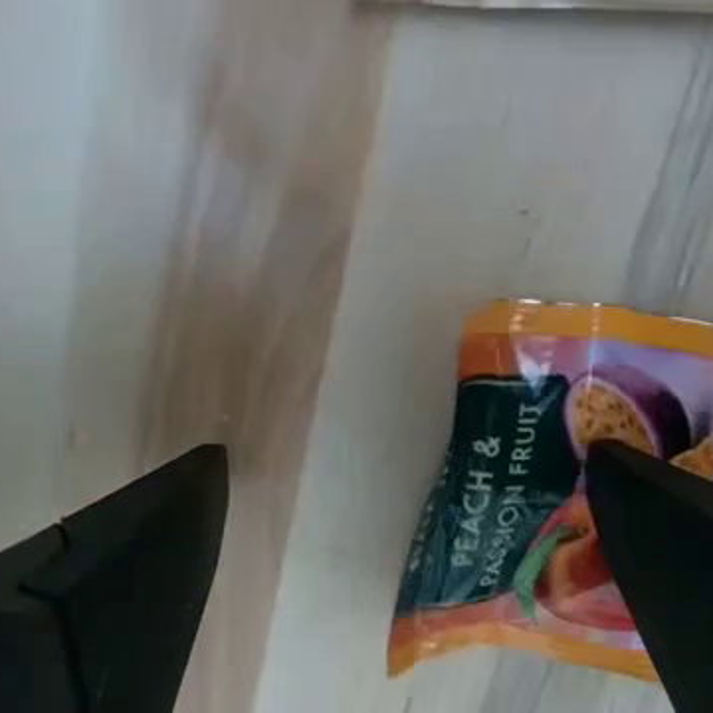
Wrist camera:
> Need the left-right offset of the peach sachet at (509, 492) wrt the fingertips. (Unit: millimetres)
right by 16 millimetres
